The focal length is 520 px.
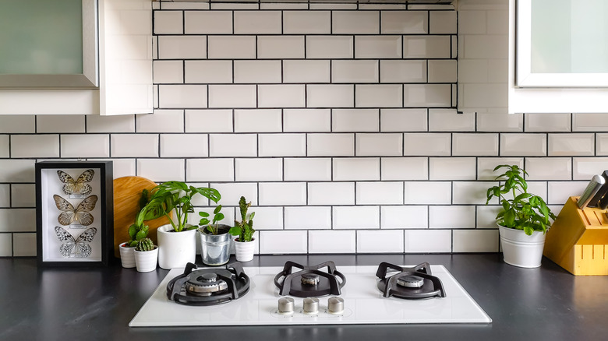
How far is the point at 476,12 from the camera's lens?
1.62m

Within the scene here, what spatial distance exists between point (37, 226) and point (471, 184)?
148 centimetres

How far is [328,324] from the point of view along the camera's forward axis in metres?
1.24

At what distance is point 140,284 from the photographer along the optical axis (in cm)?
155

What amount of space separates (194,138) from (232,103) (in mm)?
180

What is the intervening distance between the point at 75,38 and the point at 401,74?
104cm

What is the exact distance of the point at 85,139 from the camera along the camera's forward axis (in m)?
1.82

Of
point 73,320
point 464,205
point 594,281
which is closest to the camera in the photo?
point 73,320

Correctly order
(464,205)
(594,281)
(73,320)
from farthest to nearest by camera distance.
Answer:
(464,205)
(594,281)
(73,320)

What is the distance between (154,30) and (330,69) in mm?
618

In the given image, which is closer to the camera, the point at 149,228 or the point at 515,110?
the point at 515,110

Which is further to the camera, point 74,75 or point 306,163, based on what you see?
point 306,163

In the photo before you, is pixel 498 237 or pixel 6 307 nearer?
pixel 6 307

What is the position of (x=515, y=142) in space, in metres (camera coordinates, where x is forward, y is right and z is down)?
(1.84, 0.74, -0.10)

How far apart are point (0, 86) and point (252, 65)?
77 centimetres

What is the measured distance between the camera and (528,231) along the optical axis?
1.65 meters

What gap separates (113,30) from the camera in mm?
1442

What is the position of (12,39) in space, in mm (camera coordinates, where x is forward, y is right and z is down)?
(1398, -777, -351)

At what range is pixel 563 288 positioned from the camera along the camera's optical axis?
151 centimetres

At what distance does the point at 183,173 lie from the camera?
6.01 ft

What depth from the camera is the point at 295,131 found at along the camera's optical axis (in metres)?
1.82

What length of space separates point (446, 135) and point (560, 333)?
0.81 metres

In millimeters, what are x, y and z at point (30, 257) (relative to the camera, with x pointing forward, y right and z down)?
(1852, -965, 307)
